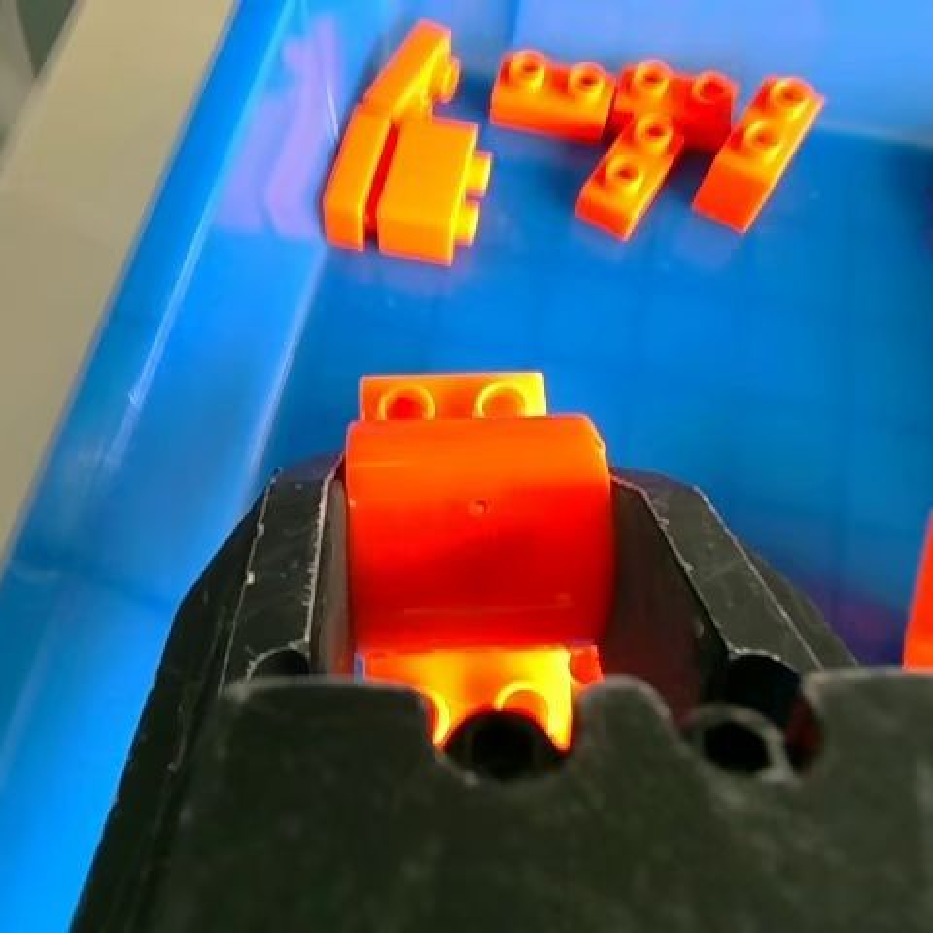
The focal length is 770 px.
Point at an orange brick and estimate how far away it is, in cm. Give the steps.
Pixel: (745, 170)
Endpoints: (732, 136), (786, 167)
Span in the image = √((786 - 732)² + (167 - 136)²) = 62 px
Physical span ≈ 1.4 cm
Distance = focal length · physical span / span in the image = 770 · 1.4 / 62 = 17.4 cm
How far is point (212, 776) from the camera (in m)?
0.05
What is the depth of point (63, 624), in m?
0.10
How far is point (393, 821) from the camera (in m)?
0.05
